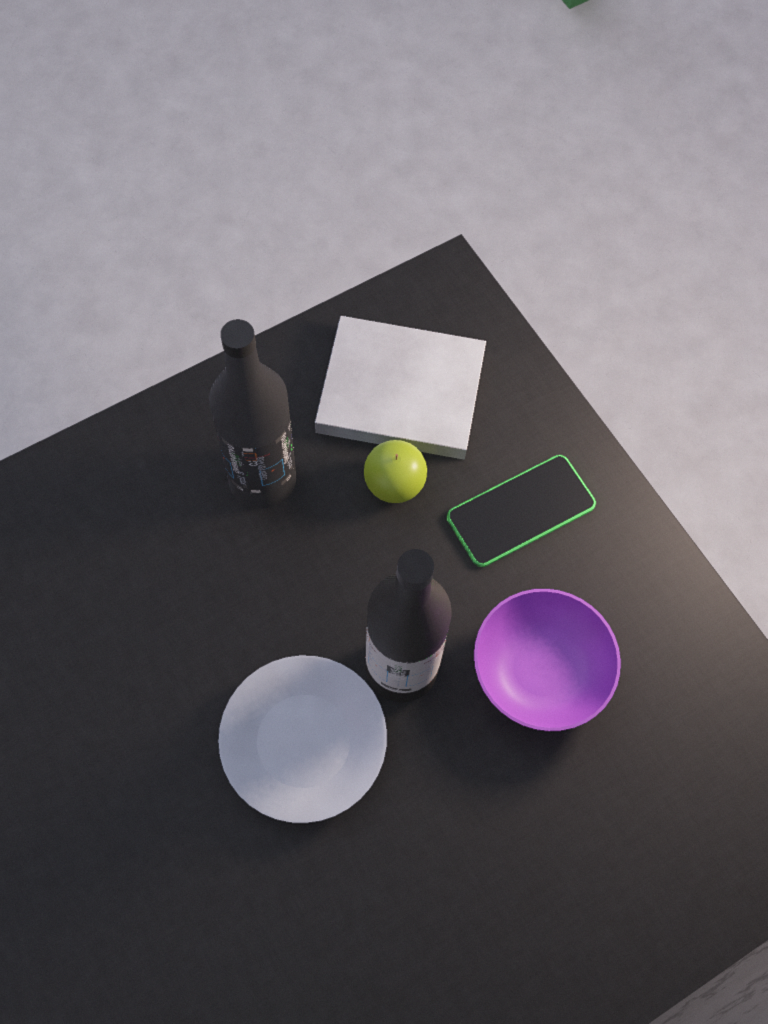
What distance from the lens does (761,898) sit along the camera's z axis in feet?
3.696

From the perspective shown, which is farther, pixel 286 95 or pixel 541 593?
pixel 286 95

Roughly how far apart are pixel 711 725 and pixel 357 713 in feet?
1.203

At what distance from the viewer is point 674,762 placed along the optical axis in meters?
1.177

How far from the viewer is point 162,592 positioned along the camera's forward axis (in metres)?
1.236

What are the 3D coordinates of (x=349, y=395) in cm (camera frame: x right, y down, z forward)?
(-3.9, -13.2, 130.6)

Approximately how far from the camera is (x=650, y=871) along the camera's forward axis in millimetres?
1134

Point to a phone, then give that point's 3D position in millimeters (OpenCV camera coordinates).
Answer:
(520, 510), at (151, -2, 1275)

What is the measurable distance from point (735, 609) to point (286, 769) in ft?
1.668

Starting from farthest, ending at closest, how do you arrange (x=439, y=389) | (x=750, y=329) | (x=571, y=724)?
(x=750, y=329) > (x=439, y=389) > (x=571, y=724)

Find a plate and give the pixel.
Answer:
(302,739)

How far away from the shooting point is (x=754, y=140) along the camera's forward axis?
8.257ft

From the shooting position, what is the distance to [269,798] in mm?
1139

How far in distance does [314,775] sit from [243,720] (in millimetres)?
91

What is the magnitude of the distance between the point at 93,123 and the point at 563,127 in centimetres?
102.0

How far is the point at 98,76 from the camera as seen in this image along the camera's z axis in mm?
2544

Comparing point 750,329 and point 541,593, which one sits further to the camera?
point 750,329

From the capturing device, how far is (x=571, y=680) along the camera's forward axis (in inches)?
47.40

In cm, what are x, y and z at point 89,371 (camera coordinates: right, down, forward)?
(-57.5, -27.4, 225.1)
